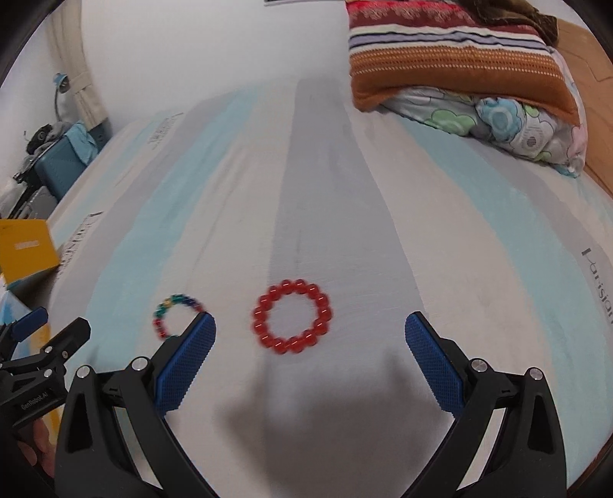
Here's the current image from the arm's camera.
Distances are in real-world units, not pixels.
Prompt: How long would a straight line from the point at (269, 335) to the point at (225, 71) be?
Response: 1066 mm.

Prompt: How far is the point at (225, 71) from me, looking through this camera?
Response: 752 mm.

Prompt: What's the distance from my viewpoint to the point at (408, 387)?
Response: 156 mm.

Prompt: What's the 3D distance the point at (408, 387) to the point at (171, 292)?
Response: 263 mm.

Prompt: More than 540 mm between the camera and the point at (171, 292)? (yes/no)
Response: No.

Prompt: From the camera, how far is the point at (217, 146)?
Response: 511 mm.

